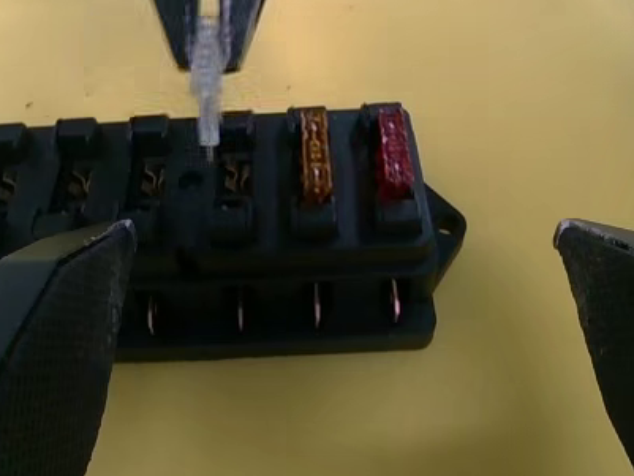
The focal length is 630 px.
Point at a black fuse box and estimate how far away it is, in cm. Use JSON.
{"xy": [302, 241], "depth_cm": 11.1}
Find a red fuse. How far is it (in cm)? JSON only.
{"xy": [392, 152], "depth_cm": 11.6}
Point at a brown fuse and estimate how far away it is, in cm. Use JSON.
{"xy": [315, 157], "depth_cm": 11.6}
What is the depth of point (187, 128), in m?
0.130
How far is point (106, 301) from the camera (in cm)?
9.4
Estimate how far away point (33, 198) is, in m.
0.124
